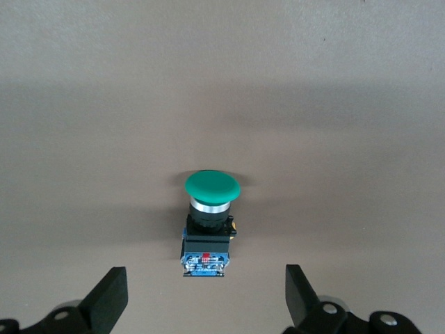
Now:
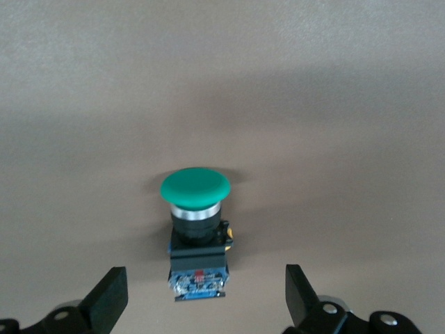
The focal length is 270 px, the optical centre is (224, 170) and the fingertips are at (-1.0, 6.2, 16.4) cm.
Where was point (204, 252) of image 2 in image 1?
[213, 239]
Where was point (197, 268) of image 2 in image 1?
[205, 252]
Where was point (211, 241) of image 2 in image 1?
[219, 231]
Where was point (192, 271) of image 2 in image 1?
[201, 253]
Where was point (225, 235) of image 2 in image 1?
[230, 227]
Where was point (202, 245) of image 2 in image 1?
[212, 234]
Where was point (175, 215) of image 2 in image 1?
[194, 206]
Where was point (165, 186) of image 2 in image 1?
[188, 183]
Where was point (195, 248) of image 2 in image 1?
[205, 235]
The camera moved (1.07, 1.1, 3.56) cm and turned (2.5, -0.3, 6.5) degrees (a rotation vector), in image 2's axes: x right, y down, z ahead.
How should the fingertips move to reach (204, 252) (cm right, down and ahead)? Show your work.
Same point in image 1: (213, 239)
Lens distortion: small
Without the rotation = (213, 239) rotated by (-2.5, 0.3, -6.5) degrees = (223, 252)
Shift in x = 223 - 204 = 19 px
Pixels from centre = 223 - 224 = -1 px
Depth = (focal length × move right - pixels from centre × move ahead) / shift = (270 × 1.07 - (-1) × 3.56) / 19 = (288.9 - (-3.56)) / 19 = 292.46 / 19 = 15.4 cm
Right of the camera = (x - centre x) × depth / focal length = (204 - 224) × 15.4 / 270 = -1.1 cm
Down from the camera = (y - centre y) × depth / focal length = (252 - 170) × 15.4 / 270 = 4.7 cm
Offset = (right, down, depth) - fingertips = (-1.1, 4.7, 15.4) - (-1.0, 6.2, 16.4) = (-0.1, -1.5, -1.0) cm
Between the fingers? maybe
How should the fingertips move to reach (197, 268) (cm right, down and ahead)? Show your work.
Same point in image 1: (205, 252)
Lens distortion: small
Without the rotation = (205, 252) rotated by (-2.5, 0.3, -6.5) degrees = (216, 267)
Shift in x = 216 - 197 = 19 px
Pixels from centre = 216 - 224 = -8 px
Depth = (focal length × move right - pixels from centre × move ahead) / shift = (270 × 1.07 - (-8) × 3.56) / 19 = (288.9 - (-28.48)) / 19 = 317.38 / 19 = 16.7 cm
Right of the camera = (x - centre x) × depth / focal length = (197 - 224) × 16.7 / 270 = -1.7 cm
Down from the camera = (y - centre y) × depth / focal length = (268 - 170) × 16.7 / 270 = 6.1 cm
Offset = (right, down, depth) - fingertips = (-1.7, 6.1, 16.7) - (-1.0, 6.2, 16.4) = (-0.7, -0.1, 0.3) cm
Between the fingers? yes
